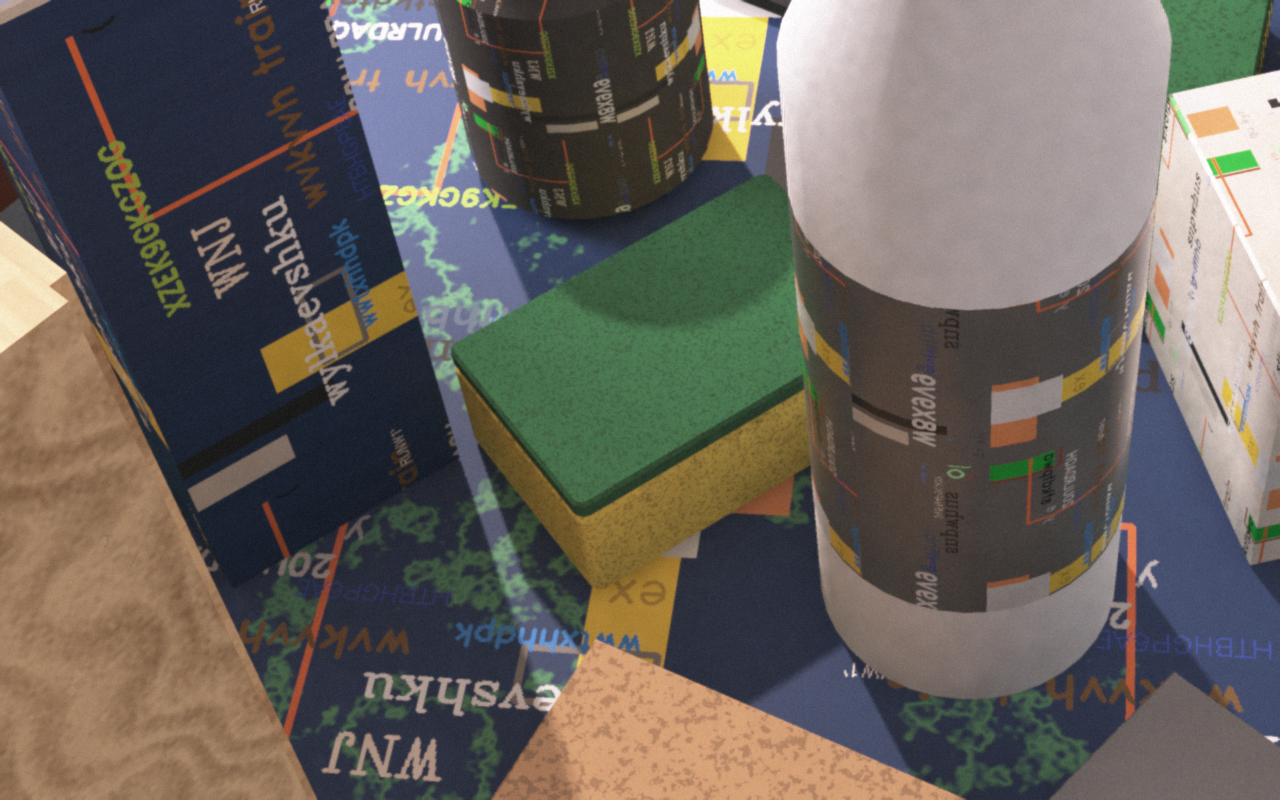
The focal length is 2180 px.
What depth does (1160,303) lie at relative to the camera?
0.590 metres

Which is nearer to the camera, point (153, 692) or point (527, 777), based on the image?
point (153, 692)

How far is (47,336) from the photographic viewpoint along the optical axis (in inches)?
12.56

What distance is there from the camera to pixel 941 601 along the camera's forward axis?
514mm

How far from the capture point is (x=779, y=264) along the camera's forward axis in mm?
590

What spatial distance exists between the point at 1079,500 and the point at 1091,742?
7.6 centimetres

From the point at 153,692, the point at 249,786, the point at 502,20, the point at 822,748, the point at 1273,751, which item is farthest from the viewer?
the point at 502,20

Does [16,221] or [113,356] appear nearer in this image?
[113,356]

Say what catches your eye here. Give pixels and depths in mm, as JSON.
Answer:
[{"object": "sponge", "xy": [650, 385], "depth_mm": 569}]

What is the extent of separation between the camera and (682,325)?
1.905 ft

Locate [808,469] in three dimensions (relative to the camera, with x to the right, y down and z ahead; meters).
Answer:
(0.046, 0.019, 0.596)

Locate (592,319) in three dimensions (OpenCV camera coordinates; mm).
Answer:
(-13, -22, 586)

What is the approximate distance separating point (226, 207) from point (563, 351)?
0.367ft

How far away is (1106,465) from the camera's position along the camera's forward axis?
492 mm

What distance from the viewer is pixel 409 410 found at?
0.586 meters

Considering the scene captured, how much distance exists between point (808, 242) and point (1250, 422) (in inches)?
5.89

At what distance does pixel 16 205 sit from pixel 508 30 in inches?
6.24

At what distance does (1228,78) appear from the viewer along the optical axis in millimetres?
625
